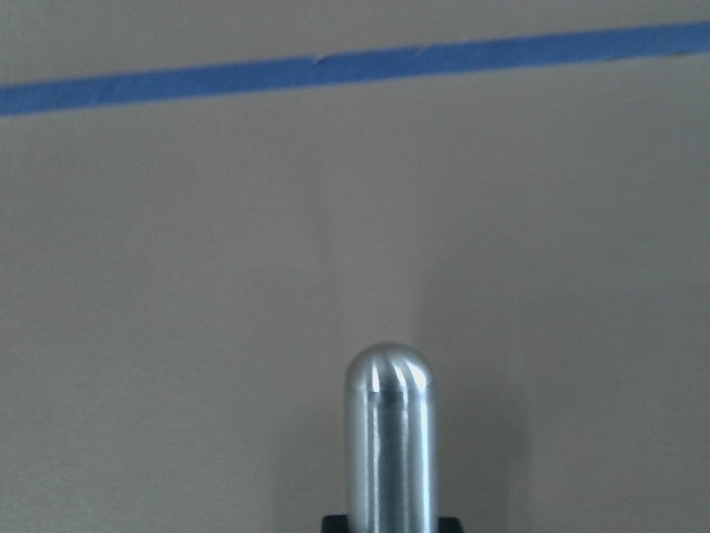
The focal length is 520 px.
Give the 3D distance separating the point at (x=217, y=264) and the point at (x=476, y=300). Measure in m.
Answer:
0.083 m
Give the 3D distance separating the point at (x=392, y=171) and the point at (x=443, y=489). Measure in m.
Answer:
0.102 m
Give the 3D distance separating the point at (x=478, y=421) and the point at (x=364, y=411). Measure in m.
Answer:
0.042 m
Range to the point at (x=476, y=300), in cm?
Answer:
16.3 cm
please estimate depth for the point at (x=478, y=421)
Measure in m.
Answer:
0.164 m
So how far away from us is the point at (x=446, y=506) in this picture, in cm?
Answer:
16.6 cm
